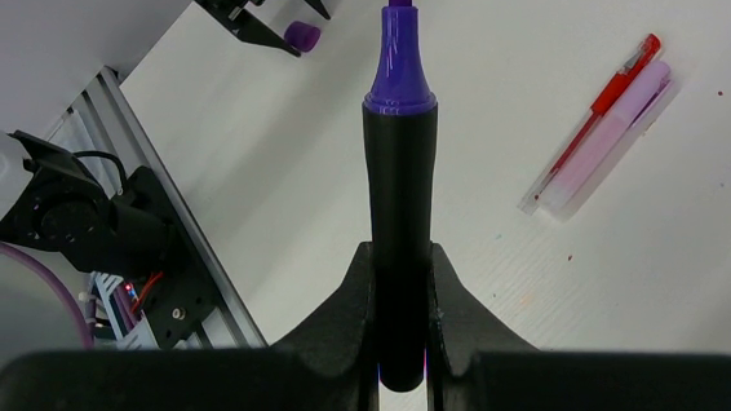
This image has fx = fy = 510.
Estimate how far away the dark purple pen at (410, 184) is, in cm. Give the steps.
Actual span ≈ 1.4 cm
Endpoints: (370, 184), (432, 184)
Span in pixels = 432 − 370 = 62 px
Distance = focal length × actual span / span in pixels = 510 × 1.4 / 62 = 11.5 cm
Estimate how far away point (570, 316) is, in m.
0.30
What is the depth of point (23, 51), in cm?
59.3
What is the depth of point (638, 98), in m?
0.32
